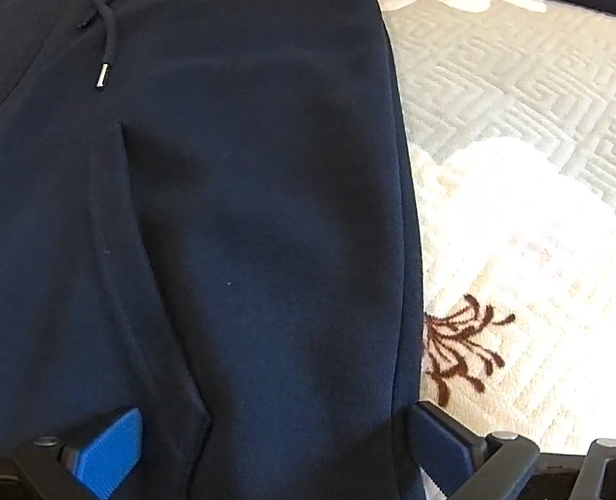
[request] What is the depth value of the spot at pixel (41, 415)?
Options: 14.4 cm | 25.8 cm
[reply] 14.4 cm
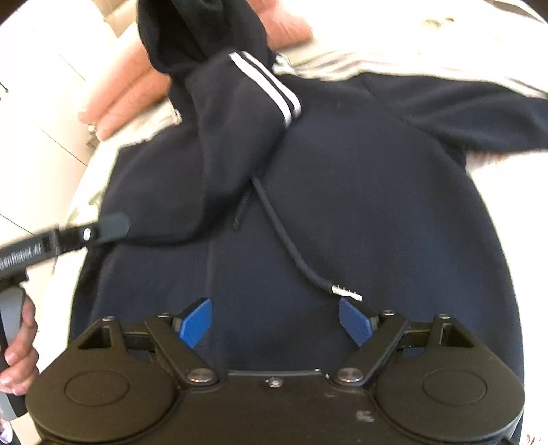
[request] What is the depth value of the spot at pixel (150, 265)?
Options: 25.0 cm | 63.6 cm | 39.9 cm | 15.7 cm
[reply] 25.0 cm
